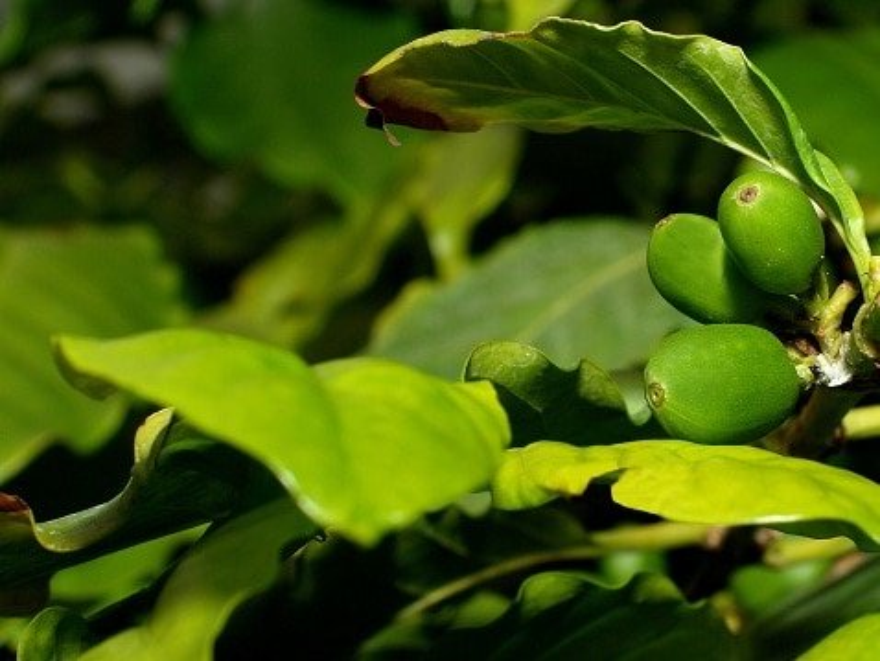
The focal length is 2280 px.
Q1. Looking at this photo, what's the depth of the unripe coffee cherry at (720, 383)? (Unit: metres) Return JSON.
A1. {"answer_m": 0.214}

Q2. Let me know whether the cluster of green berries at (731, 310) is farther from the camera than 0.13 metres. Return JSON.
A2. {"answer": true}

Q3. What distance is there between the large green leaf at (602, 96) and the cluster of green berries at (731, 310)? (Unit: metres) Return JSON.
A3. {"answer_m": 0.026}

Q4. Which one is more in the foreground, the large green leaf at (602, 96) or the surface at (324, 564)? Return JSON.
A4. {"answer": "large green leaf at (602, 96)"}

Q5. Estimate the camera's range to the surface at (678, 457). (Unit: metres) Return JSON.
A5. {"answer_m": 0.212}

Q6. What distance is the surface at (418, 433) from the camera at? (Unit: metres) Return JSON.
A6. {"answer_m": 0.189}

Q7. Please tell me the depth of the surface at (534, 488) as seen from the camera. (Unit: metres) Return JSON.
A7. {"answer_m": 0.211}

